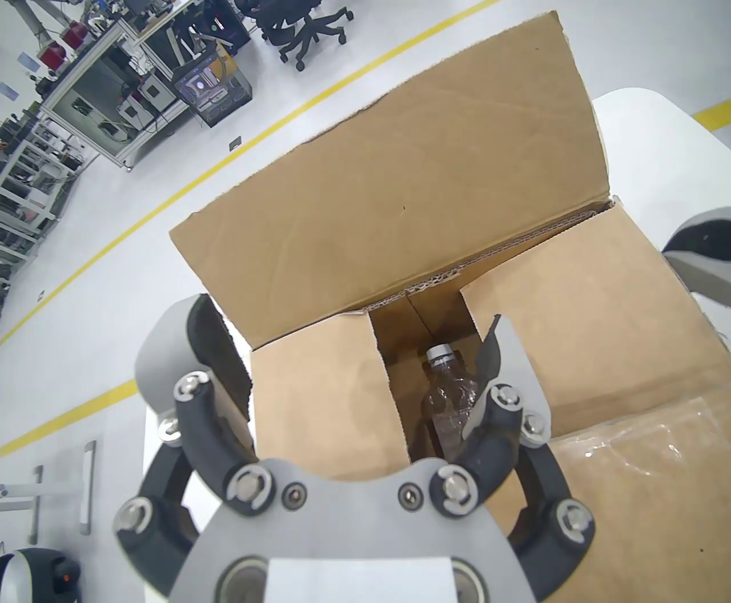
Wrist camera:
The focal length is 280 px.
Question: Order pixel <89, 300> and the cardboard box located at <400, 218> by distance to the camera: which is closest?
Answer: The cardboard box located at <400, 218>

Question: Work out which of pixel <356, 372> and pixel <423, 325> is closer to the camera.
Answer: Pixel <356, 372>

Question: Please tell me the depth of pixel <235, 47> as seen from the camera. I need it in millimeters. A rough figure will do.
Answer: 2708 millimetres

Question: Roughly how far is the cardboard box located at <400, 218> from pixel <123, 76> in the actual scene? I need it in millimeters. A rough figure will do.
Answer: 3651 millimetres

